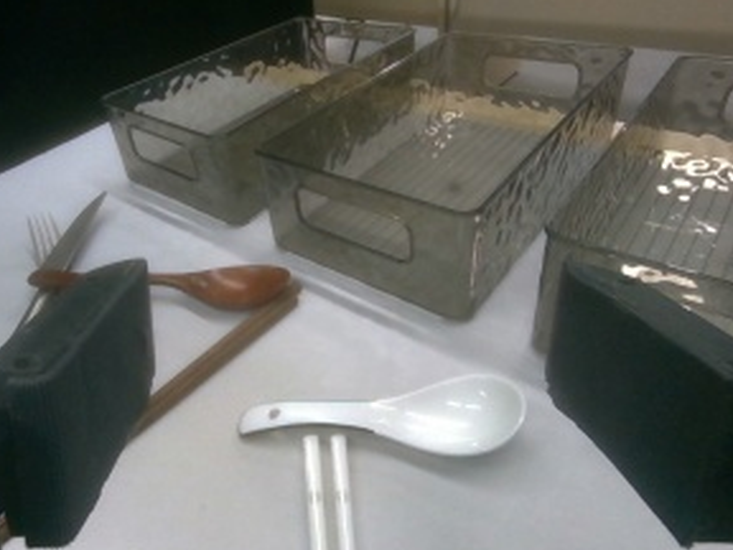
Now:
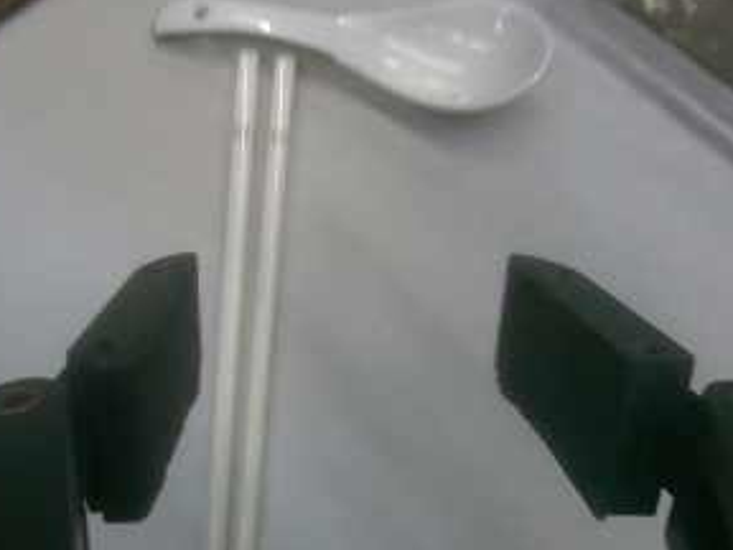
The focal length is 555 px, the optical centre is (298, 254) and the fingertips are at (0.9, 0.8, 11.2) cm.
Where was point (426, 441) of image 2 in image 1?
out of view
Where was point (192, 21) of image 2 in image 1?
[267, 421]
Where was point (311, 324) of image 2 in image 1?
out of view
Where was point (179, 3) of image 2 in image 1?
[257, 410]
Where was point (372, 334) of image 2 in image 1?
out of view
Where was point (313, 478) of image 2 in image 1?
out of view
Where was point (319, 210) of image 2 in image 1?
out of view
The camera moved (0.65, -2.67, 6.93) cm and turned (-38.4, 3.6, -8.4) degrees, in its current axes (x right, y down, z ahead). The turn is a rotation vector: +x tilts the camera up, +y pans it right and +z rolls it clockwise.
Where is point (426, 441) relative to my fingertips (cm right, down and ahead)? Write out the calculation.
Match in image 1: out of view, so can't triangulate
Depth by eye: about 16.5 cm
Right of the camera = (x - centre x) * depth / focal length = (426 - 298) * 16.5 / 555 = 3.8 cm
Down from the camera = (y - centre y) * depth / focal length = (441 - 254) * 16.5 / 555 = 5.6 cm
From the fingertips = (right, down, depth) - fingertips = (3.8, 5.6, 16.5) - (0.9, 0.8, 11.2) = (2.9, 4.8, 5.3) cm
Would the fingertips close on that exact spot? no
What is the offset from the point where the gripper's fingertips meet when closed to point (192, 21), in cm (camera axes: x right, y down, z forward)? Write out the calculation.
Match in image 1: (267, 421)
Lens distortion: small
With the camera's turn undone = (267, 421) rotated by (38.4, -3.6, 8.4) degrees = (233, 25)
Parallax in x = 233 - 192 = 41 px
Pixels from centre = 233 - 298 = -65 px
Depth = (focal length * move right - pixels from centre * move ahead) / parallax = (555 * 0.65 - (-65) * 6.93) / 41 = (360.75 - (-450.45)) / 41 = 811.2 / 41 = 19.8 cm
Right of the camera = (x - centre x) * depth / focal length = (192 - 298) * 19.8 / 555 = -3.8 cm
Down from the camera = (y - centre y) * depth / focal length = (21 - 254) * 19.8 / 555 = -8.3 cm
From the fingertips = (right, down, depth) - fingertips = (-3.8, -8.3, 19.8) - (0.9, 0.8, 11.2) = (-4.7, -9.1, 8.6) cm
Would the fingertips close on that exact spot? no
